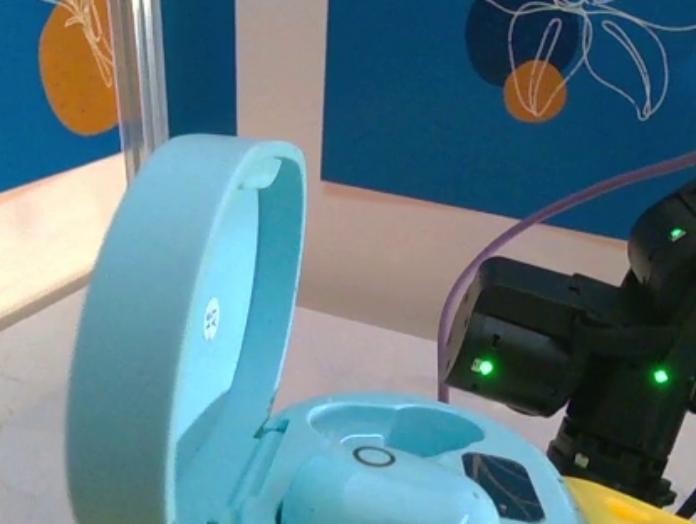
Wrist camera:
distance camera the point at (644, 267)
30.3 centimeters

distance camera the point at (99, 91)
78.1 centimeters

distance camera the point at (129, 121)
82.0 centimeters

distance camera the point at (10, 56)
66.4 centimeters

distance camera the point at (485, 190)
70.1 centimeters

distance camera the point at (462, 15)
64.8 centimeters

